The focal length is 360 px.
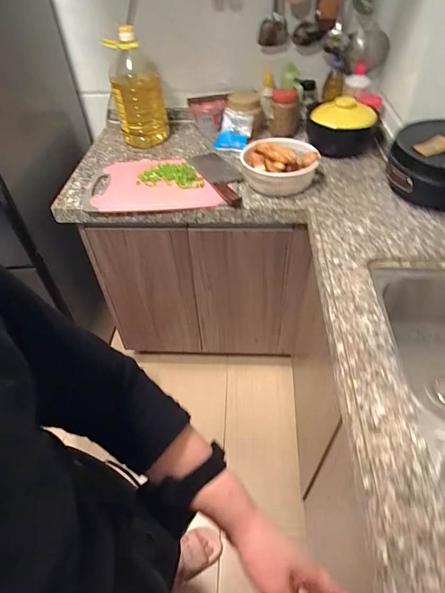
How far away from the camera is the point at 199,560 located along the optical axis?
1.092 metres

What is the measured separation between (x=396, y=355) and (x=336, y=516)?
2.865 feet

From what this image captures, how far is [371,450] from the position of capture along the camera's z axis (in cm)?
51.9

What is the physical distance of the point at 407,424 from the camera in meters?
0.545

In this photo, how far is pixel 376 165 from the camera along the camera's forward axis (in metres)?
1.076

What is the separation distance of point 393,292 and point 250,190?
467mm

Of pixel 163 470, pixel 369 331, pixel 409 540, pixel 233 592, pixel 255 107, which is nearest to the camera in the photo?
pixel 163 470

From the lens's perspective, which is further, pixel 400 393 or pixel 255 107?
pixel 255 107

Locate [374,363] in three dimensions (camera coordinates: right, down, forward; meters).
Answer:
(0.259, 0.114, 0.621)

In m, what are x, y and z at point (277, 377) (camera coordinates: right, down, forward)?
(0.217, 0.316, 1.421)

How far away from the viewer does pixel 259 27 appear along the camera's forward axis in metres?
1.186

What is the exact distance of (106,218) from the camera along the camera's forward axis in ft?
3.314

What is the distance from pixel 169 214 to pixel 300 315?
0.552 meters

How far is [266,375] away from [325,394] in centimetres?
23.8

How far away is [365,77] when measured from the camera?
49.60 inches

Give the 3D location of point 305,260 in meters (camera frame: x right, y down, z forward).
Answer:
(0.245, -0.108, 1.082)

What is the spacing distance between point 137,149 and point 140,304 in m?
0.531

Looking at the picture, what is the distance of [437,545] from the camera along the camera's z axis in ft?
1.440

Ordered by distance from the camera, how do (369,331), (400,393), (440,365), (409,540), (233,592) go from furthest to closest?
(233,592) > (440,365) > (369,331) > (400,393) > (409,540)

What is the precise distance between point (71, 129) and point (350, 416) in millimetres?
1485

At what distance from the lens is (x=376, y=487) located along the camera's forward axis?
1.606 feet

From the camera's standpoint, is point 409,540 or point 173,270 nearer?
point 409,540
